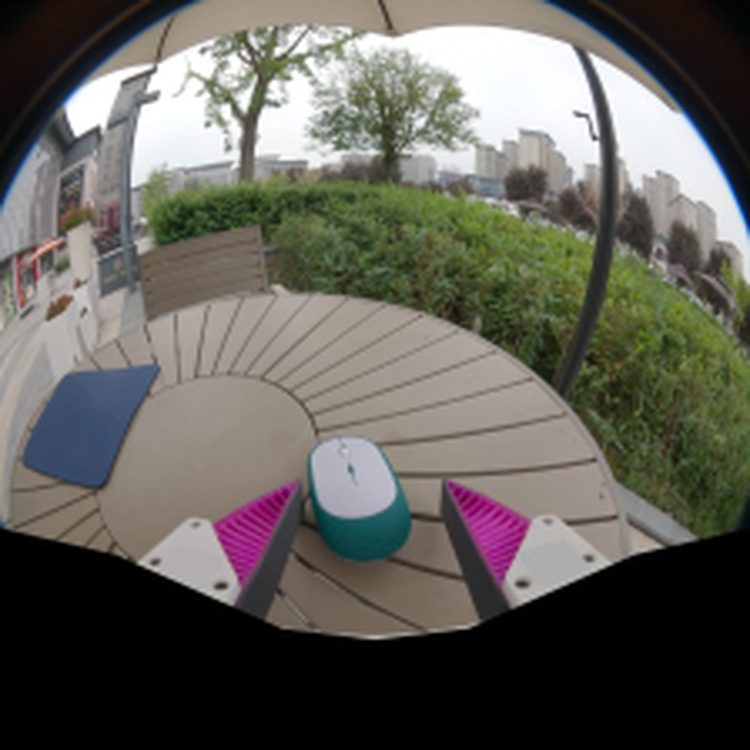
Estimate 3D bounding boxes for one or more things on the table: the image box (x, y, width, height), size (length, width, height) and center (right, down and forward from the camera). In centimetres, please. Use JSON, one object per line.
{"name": "teal computer mouse", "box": [308, 435, 104, 127], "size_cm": [9.4, 5.6, 3.0], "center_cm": [-1.3, 8.0, 18.3]}

